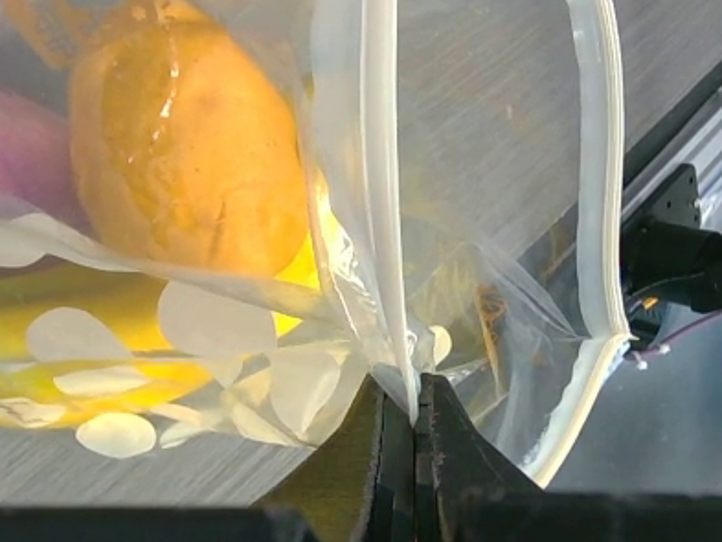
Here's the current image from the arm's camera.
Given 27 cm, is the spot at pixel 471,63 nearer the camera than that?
No.
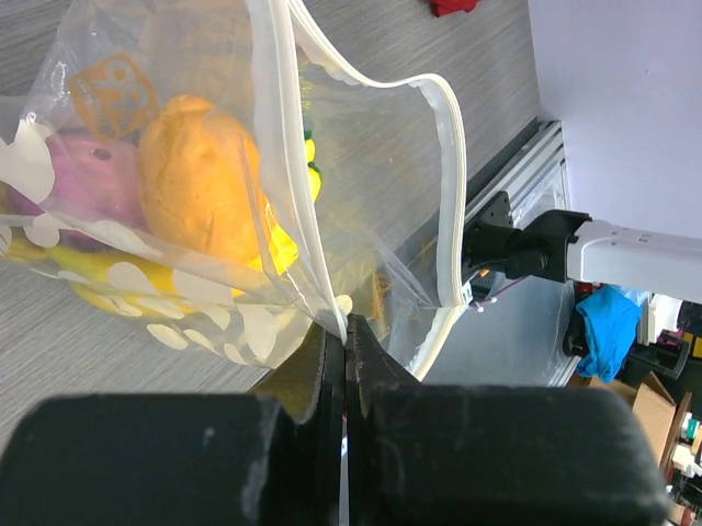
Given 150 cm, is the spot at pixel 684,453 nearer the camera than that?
No.
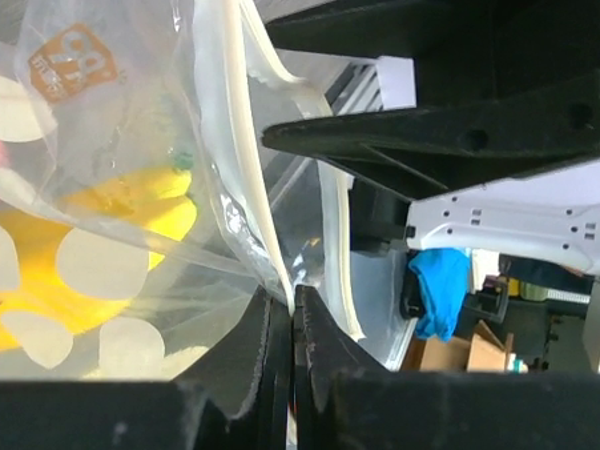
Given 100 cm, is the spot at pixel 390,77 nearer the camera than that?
Yes.
